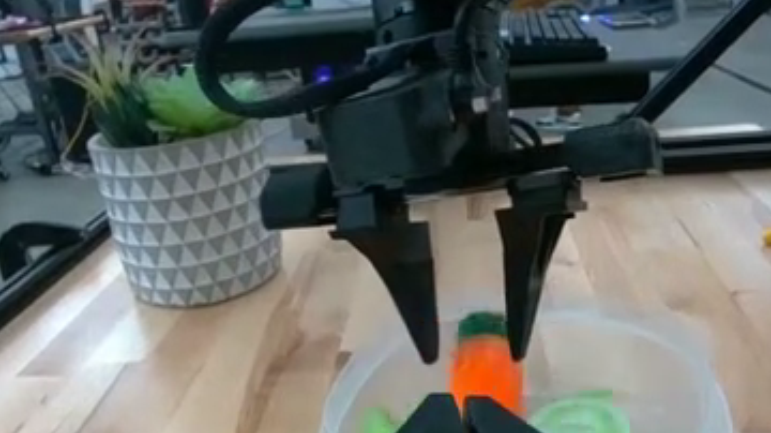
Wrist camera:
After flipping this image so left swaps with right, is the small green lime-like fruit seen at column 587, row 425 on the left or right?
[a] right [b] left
b
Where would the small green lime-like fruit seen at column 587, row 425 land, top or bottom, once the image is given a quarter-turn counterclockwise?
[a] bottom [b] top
b
